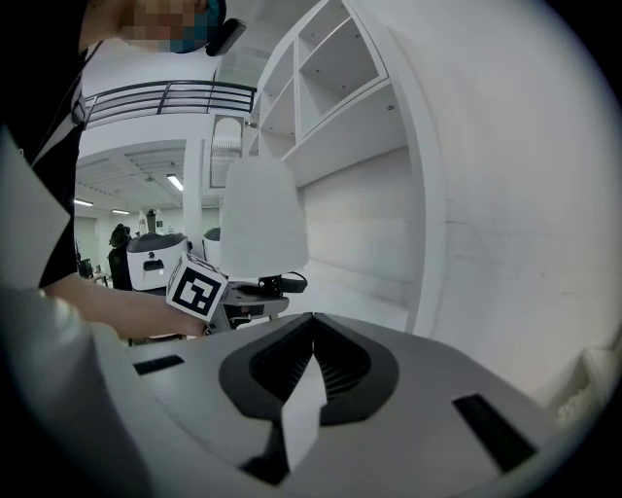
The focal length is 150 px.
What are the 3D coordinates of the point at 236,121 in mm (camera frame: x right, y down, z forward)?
(-549, -900, 803)

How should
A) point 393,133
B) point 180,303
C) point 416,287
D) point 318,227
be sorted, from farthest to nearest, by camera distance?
point 318,227 → point 393,133 → point 416,287 → point 180,303

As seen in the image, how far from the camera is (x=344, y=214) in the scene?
0.606 metres

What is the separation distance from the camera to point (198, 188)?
1.608 meters

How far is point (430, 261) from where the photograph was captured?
19.0 cm

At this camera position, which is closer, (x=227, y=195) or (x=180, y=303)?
(x=180, y=303)

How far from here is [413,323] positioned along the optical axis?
0.617 feet

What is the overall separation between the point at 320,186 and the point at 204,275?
0.673 meters

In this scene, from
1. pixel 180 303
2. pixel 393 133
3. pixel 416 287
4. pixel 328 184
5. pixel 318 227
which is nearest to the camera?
pixel 180 303

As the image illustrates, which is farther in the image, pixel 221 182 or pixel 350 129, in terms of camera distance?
pixel 221 182

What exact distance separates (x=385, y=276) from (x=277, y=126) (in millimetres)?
883

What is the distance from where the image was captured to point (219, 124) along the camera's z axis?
0.744m

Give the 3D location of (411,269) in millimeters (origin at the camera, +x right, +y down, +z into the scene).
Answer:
(304, 75, 400)

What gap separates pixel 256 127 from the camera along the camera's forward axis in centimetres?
88.7

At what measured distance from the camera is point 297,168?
1.792 feet

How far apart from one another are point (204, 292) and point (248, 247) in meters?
0.085

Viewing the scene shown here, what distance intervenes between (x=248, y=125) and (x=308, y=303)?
1231 mm

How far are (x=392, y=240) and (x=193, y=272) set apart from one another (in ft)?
1.651

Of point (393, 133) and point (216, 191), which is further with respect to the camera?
point (216, 191)

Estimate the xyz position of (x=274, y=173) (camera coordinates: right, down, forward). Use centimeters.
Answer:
(-5.6, -10.6, 20.1)

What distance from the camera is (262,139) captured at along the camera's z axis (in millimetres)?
677

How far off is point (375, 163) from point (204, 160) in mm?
995

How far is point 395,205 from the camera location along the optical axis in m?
0.417
